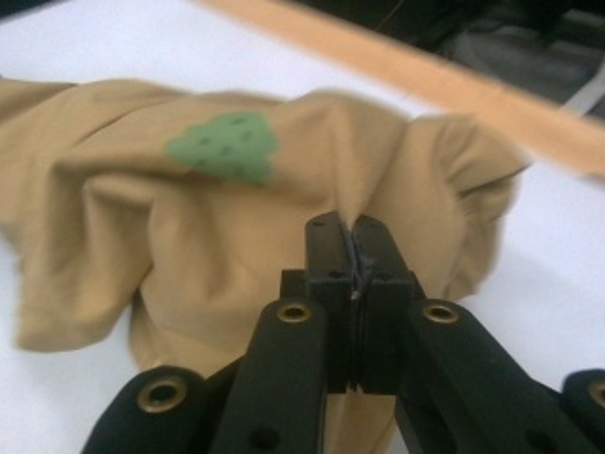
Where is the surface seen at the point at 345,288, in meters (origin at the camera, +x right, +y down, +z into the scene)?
(0.008, 0.012, 0.079)

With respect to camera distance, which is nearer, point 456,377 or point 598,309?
point 456,377

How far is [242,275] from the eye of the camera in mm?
128

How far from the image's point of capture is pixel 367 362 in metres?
0.08

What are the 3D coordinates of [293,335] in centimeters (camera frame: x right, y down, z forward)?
(-0.1, 1.7, 6.6)

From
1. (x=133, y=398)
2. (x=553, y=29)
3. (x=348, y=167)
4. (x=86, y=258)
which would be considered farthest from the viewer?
(x=553, y=29)

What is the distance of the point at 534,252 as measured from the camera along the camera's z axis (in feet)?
0.73

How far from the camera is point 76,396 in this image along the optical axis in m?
0.18

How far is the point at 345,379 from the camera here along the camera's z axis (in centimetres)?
8.2

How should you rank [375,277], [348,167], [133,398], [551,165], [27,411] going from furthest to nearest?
[551,165]
[27,411]
[348,167]
[375,277]
[133,398]

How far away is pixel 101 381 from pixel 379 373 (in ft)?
0.49

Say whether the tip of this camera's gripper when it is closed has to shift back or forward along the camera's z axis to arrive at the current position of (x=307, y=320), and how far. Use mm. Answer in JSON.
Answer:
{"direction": "back", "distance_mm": 43}

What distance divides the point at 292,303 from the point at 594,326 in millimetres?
186

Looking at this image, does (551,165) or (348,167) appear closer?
(348,167)

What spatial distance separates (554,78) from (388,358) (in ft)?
5.73

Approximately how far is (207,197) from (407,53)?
13.36 inches

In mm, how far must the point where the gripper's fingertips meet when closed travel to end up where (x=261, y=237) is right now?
29

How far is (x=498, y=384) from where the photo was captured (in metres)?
0.06

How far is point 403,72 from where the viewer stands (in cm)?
38.1

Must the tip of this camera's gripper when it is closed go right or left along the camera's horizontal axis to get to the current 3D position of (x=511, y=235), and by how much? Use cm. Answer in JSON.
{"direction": "right", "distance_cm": 10.8}

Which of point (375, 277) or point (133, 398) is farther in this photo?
point (375, 277)

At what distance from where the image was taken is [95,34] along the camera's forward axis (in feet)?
1.32

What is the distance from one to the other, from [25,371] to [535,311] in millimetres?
241

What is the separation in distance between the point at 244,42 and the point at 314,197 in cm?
31.0

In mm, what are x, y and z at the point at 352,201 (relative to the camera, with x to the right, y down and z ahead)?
(14, -7, 116)

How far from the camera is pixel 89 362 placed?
0.614 feet

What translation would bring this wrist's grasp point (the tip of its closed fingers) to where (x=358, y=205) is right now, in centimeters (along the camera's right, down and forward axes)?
(0.7, -1.3, 0.3)
